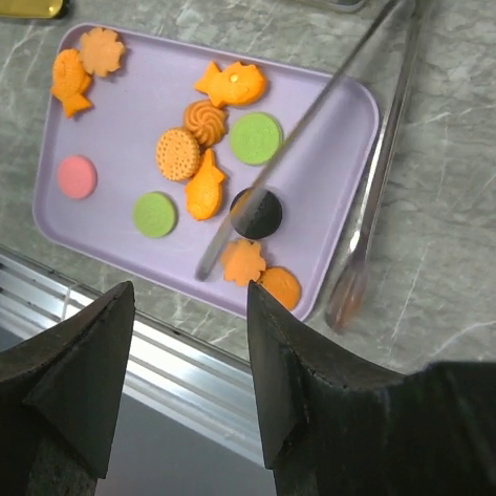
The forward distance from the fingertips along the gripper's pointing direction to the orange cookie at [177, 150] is 21.7cm.
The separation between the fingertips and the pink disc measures 31.2cm.
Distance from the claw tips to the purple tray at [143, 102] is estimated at 29.0cm.
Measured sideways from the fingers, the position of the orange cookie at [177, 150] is 1.9cm to the left.
